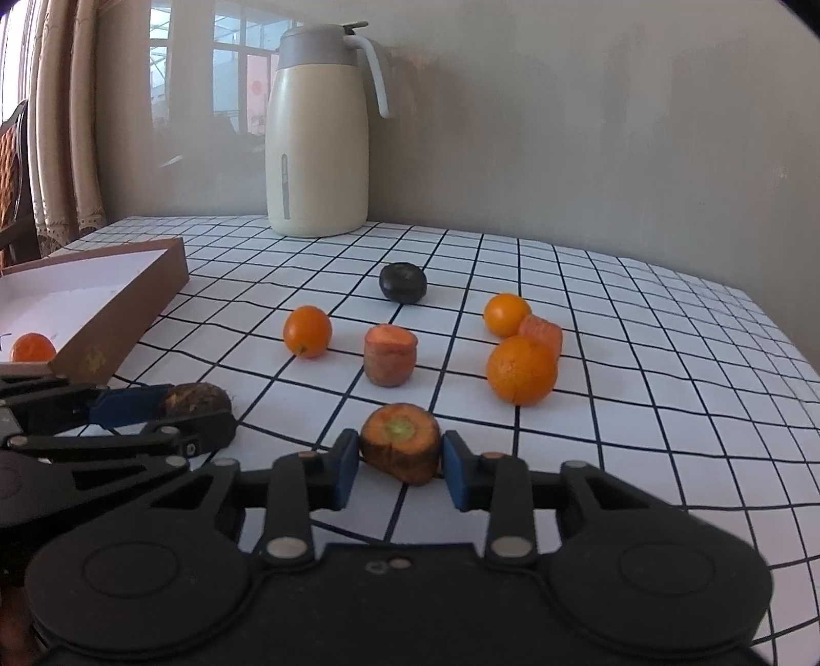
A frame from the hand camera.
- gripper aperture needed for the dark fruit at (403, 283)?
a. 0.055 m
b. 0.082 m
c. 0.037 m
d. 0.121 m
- c
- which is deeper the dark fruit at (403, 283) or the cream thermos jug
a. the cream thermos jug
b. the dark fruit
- a
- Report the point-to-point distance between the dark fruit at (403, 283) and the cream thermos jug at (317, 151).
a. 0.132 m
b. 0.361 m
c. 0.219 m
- c
